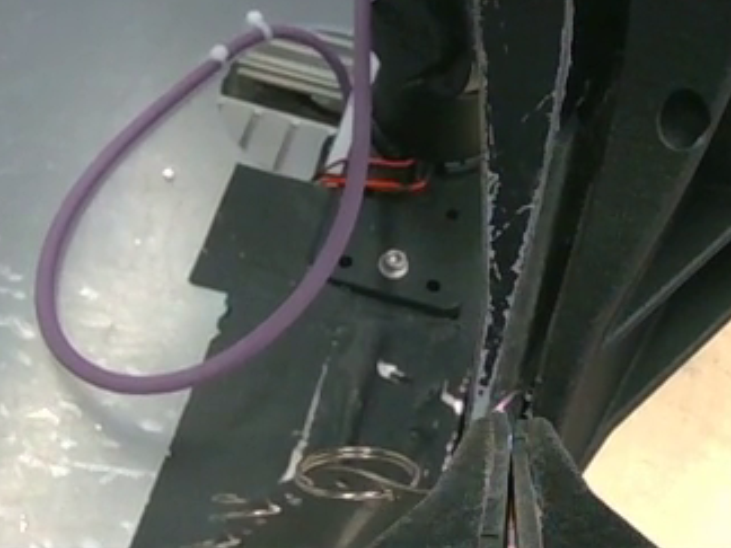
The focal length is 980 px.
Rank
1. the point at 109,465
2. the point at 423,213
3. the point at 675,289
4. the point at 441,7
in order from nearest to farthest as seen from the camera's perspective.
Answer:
the point at 675,289 → the point at 441,7 → the point at 109,465 → the point at 423,213

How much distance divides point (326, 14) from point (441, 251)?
156mm

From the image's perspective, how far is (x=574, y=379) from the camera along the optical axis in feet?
0.540

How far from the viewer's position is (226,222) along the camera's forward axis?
452 millimetres

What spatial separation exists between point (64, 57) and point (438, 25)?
8.12 inches

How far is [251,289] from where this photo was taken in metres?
0.436

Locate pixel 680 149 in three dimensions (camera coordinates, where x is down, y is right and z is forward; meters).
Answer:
(-0.020, 0.050, 0.150)

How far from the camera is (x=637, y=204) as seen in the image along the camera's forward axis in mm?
156

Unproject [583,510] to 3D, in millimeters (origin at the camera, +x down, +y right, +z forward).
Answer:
(23, 21, 94)

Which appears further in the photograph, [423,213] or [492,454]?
[423,213]

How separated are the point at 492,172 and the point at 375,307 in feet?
0.891

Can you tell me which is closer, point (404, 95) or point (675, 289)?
point (675, 289)

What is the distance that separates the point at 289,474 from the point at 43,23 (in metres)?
0.257

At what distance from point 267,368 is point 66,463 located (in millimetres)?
82

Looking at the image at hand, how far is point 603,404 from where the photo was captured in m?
0.182

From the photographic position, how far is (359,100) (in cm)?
43.7

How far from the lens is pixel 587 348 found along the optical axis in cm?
16.4

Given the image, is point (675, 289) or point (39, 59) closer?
point (675, 289)

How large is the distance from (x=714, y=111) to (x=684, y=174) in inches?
0.44

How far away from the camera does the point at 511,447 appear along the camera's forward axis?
11.9cm

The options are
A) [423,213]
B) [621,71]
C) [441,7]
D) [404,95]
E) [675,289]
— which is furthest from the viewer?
[423,213]

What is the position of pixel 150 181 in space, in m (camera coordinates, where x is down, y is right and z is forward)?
(-0.042, -0.094, 0.459)

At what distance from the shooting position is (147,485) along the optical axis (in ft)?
1.285
